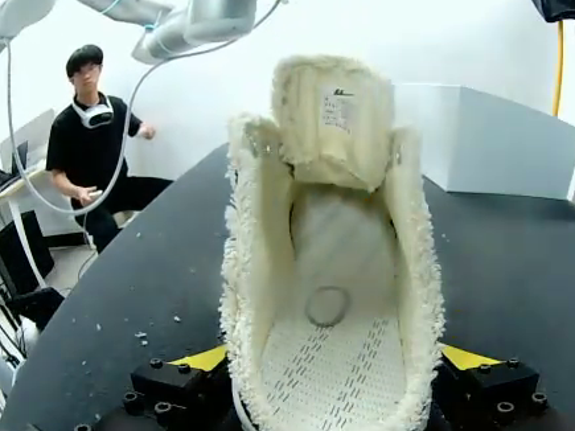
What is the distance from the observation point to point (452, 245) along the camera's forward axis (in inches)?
7.94

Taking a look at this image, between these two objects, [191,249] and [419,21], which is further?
[419,21]

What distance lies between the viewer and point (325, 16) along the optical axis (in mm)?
1030

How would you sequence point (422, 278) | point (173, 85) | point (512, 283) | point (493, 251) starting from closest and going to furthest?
point (422, 278), point (512, 283), point (493, 251), point (173, 85)

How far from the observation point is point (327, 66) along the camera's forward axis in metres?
0.15

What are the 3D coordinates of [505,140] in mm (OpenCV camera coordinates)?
(282, -113, 281)

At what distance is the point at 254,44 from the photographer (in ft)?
3.82

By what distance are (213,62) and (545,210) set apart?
1446mm

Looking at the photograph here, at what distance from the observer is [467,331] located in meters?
0.12

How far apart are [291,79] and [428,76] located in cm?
120.4

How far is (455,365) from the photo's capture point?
6.9 cm

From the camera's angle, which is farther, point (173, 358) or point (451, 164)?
point (451, 164)

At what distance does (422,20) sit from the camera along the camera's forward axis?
91.1 centimetres

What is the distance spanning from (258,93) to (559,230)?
1307mm

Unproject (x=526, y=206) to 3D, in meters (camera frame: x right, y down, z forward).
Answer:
(0.320, -0.024, 0.277)

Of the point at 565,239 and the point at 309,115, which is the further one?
the point at 565,239

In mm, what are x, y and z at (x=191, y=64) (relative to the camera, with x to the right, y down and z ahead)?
(-535, -798, 1258)

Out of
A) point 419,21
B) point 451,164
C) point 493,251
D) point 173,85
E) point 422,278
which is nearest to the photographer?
point 422,278

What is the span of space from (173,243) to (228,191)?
124mm

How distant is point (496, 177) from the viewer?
0.31 metres

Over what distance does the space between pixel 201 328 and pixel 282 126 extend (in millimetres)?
123

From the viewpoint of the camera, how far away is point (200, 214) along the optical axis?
0.28 meters

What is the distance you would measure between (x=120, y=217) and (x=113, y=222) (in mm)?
246
